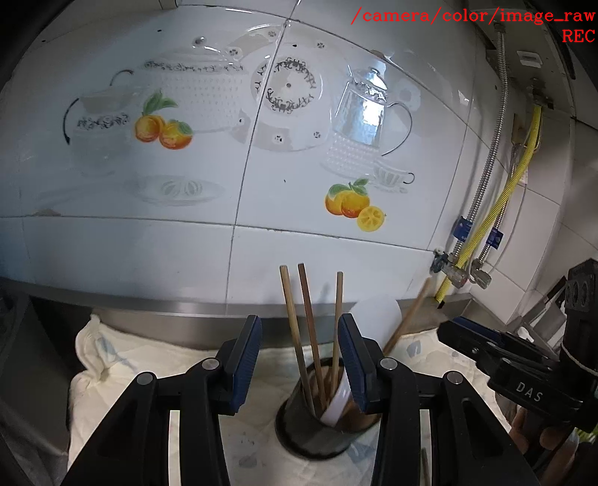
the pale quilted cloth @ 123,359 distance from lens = 9.1 inches
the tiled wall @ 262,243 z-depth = 10.5 inches
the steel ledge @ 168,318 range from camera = 9.6 inches
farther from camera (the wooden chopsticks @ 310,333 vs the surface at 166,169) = The wooden chopsticks @ 310,333
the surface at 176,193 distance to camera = 8.1 inches
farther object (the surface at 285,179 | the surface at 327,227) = The surface at 327,227
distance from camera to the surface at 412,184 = 11.5 inches
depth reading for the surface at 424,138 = 10.3 inches
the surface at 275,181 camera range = 9.3 inches
